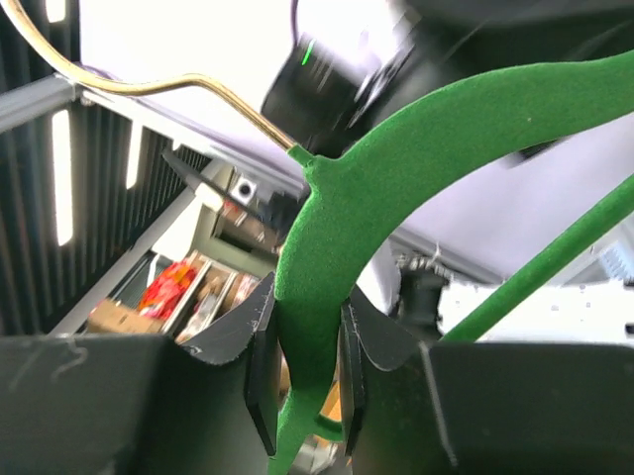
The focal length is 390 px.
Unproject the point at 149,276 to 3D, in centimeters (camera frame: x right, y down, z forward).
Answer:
(-185.6, 43.2, 423.1)

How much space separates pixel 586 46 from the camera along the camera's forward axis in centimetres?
15.7

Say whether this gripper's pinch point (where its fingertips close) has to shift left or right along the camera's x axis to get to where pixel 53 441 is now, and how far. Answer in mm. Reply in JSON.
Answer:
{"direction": "left", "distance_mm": 17}

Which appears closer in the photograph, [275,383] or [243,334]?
[243,334]

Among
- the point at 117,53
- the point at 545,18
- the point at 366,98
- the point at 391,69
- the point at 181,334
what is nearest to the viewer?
the point at 545,18

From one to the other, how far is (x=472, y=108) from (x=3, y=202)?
3.239 metres

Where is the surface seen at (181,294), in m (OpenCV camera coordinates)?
(-1.414, 0.592, 4.000)

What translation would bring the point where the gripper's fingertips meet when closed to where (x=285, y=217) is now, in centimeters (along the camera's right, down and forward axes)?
(-5.2, -5.1, 50.2)

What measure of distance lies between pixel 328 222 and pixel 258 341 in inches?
1.46

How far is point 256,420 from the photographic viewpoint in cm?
8.1

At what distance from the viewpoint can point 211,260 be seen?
447.8cm

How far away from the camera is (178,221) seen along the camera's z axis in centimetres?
480.5

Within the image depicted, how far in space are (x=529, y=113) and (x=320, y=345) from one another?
0.281 feet

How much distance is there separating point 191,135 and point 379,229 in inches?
25.96

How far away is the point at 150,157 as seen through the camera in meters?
4.001

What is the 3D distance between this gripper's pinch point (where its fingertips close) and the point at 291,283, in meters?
0.039

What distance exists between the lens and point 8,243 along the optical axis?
2.727 metres

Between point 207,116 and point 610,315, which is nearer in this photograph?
point 610,315

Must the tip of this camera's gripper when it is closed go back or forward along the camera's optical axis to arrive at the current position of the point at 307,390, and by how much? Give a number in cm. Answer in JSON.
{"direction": "back", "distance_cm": 2.2}

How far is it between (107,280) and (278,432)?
4448 millimetres

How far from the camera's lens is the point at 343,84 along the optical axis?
260mm

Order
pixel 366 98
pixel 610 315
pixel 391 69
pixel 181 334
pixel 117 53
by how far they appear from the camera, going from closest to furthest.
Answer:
pixel 391 69 < pixel 366 98 < pixel 610 315 < pixel 117 53 < pixel 181 334

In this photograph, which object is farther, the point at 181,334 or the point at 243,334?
the point at 181,334

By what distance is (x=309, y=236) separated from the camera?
106 mm

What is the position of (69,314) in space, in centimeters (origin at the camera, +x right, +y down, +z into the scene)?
(-238.3, 73.9, 367.9)

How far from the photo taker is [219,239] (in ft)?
16.691

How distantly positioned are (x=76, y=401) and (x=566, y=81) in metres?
0.113
